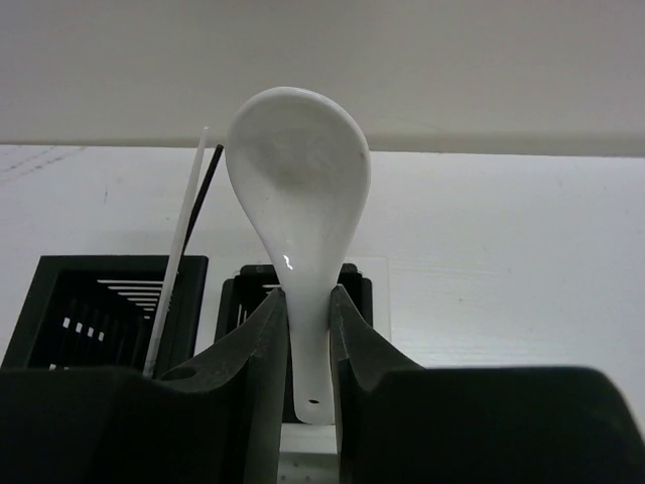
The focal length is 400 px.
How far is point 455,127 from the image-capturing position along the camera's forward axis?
404 mm

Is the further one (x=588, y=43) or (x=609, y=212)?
(x=609, y=212)

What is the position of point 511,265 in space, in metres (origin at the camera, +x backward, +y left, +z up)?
(-0.364, -0.172, -0.019)

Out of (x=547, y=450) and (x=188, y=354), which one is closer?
(x=547, y=450)

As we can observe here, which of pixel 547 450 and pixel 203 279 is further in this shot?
pixel 203 279

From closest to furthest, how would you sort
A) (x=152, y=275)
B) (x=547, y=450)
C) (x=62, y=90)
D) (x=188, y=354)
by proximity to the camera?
(x=547, y=450) < (x=188, y=354) < (x=152, y=275) < (x=62, y=90)

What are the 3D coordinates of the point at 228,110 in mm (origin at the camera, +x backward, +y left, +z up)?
(-395, 96, 134)

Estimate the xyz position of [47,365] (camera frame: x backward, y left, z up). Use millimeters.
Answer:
(-229, 161, -70)

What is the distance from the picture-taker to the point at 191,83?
1.200ft

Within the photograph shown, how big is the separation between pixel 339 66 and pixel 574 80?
0.204 m

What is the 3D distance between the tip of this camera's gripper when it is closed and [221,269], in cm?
10.3

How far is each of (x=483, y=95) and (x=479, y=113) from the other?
0.025 m

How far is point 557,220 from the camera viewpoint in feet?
1.252

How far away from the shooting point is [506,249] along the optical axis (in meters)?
0.371

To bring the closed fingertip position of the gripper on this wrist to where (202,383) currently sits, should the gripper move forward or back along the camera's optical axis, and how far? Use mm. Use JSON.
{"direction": "back", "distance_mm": 84}

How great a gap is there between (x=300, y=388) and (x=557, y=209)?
34.5cm

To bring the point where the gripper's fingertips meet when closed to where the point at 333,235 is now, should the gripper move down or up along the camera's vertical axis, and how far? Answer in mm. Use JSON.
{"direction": "up", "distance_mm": 23}

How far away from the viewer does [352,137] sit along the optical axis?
13.1cm

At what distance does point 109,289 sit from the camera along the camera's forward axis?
0.873 ft

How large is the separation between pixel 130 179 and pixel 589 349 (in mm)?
468

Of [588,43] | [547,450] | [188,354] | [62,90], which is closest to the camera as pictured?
[547,450]

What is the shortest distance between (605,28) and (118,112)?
1.432ft

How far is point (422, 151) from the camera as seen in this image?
43.5 cm

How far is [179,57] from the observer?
0.340 metres

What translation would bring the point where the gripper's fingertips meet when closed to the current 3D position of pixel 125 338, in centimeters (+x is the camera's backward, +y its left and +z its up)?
(-16.1, 15.1, -5.4)

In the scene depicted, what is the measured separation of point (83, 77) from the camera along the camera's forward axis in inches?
14.35

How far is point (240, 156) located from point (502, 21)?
26.6 centimetres
